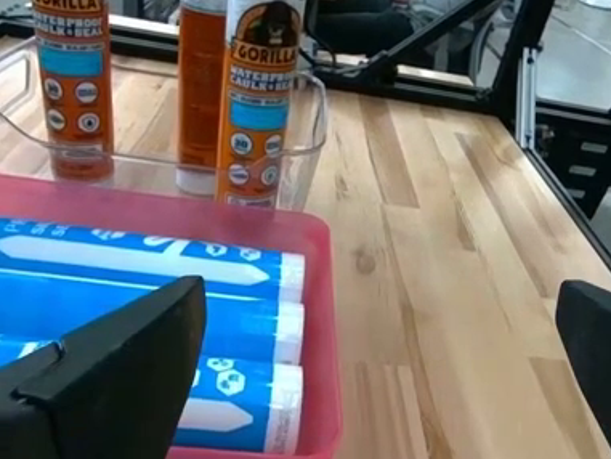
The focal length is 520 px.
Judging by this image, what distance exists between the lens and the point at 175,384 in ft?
0.309

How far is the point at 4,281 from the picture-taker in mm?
311

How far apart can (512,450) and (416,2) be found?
2253 millimetres

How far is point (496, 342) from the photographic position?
0.391m

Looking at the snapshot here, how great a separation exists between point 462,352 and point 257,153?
0.209m

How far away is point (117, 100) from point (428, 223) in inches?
15.85

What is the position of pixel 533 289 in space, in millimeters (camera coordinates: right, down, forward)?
(204, 54, 450)

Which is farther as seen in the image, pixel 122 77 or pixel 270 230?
pixel 122 77

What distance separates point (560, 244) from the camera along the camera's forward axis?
518 mm

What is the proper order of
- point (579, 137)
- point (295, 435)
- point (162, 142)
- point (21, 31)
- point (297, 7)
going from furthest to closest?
point (579, 137)
point (21, 31)
point (162, 142)
point (297, 7)
point (295, 435)

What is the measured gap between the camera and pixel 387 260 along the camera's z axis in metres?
0.457

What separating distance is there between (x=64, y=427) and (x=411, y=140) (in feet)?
2.139

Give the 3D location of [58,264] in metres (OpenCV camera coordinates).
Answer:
(-0.152, 0.021, 0.333)

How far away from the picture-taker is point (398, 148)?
653mm

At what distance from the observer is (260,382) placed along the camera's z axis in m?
0.279

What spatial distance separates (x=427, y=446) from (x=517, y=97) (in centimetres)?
60.5

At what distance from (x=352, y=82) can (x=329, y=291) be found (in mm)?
528

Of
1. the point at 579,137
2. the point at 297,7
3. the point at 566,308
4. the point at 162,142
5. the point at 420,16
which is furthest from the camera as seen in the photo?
the point at 420,16

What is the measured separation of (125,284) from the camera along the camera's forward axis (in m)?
0.325

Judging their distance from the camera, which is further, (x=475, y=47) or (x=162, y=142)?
(x=475, y=47)

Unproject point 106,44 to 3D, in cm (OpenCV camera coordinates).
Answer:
(-14.9, -14.0, 39.9)

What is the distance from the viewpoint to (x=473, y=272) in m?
0.461

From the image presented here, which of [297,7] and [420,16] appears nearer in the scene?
[297,7]
